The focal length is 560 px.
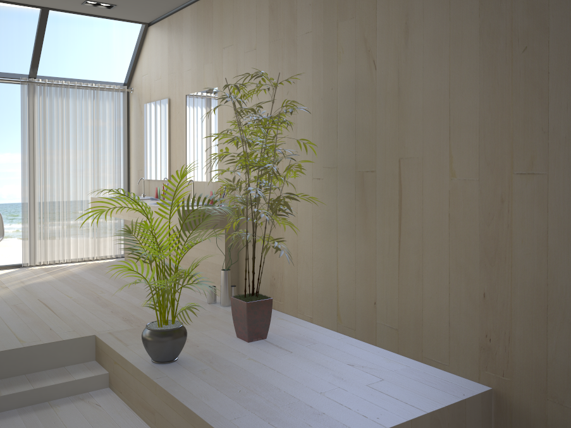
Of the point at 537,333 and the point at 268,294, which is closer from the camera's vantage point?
the point at 537,333

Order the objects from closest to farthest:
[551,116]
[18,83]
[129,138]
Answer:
1. [551,116]
2. [18,83]
3. [129,138]

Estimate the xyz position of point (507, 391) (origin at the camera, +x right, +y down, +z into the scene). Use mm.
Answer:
(1092, 872, 2836)

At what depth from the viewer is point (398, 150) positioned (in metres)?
3.31

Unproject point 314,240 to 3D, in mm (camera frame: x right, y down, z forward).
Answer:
(206, 187, 3998)

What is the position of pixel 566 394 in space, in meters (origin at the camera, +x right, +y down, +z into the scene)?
(1.26, 0.81, 2.59)

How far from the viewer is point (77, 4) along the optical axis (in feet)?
17.9

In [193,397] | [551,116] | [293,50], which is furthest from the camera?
[293,50]

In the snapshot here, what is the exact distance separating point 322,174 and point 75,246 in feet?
12.4

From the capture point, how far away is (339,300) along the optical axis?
3.81m

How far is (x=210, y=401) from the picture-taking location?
8.94ft

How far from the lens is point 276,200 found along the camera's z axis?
11.2 feet

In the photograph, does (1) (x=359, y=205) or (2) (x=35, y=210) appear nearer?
(1) (x=359, y=205)

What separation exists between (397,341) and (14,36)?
49.8 feet

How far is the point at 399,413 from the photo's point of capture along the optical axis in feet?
8.56

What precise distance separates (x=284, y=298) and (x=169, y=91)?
2.75 m

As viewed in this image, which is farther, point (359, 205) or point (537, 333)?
point (359, 205)

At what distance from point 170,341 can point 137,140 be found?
13.1ft

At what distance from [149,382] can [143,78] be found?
429 centimetres

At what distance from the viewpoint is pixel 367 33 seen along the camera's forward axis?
3.46 metres

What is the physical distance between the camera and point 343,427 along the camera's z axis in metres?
2.47

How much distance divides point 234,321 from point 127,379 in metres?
0.75

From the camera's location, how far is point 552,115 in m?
2.55
